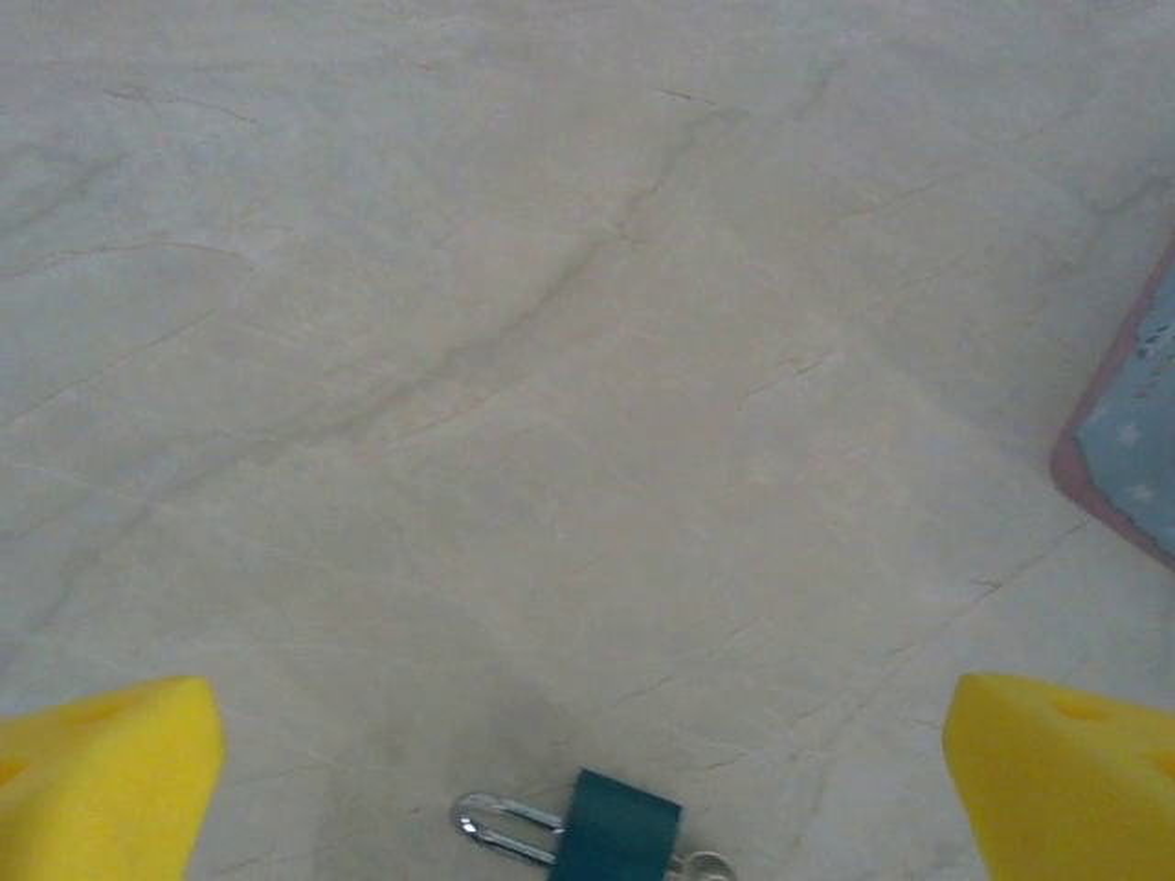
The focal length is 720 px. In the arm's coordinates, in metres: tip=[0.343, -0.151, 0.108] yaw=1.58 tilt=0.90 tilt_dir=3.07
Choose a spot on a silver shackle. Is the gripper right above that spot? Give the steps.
Silver shackle: at (505, 823)
Spot straight below the gripper: (544, 748)
Error right in the picture ≈ -0.008 m
Error up in the picture ≈ -0.016 m
Picture right, in the arm's axes = (cos(yaw), sin(yaw)) = (cos(1.58), sin(1.58)) = (-0.009, 1.000)
Picture up, in the arm's axes = (-sin(yaw), cos(yaw)) = (-1.000, -0.009)
Move = error right × picture right + error up × picture up = -0.008 × (-0.009, 1.000) + (-0.016) × (-1.000, -0.009) = (0.016, -0.008) m
Target = tip + move = (0.343, -0.151) + (0.016, -0.008) = (0.359, -0.159) m
Length of the move = √(0.016² + (-0.008)²) = 0.018 m
Lined up (within 0.02 m)? 0.018 < 0.02, so yes
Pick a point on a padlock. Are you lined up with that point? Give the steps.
Padlock: at (619, 830)
Spot straight below the gripper: (544, 748)
Error right in the picture ≈ 0.016 m
Error up in the picture ≈ -0.017 m
Picture right, in the arm's axes = (cos(yaw), sin(yaw)) = (cos(1.58), sin(1.58)) = (-0.009, 1.000)
Picture up, in the arm's axes = (-sin(yaw), cos(yaw)) = (-1.000, -0.009)
Move = error right × picture right + error up × picture up = 0.016 × (-0.009, 1.000) + (-0.017) × (-1.000, -0.009) = (0.017, 0.016) m
Target = tip + move = (0.343, -0.151) + (0.017, 0.016) = (0.360, -0.135) m
Length of the move = √(0.017² + 0.016²) = 0.023 m
Lined up (within 0.02 m)? 0.023 ≥ 0.02, so no
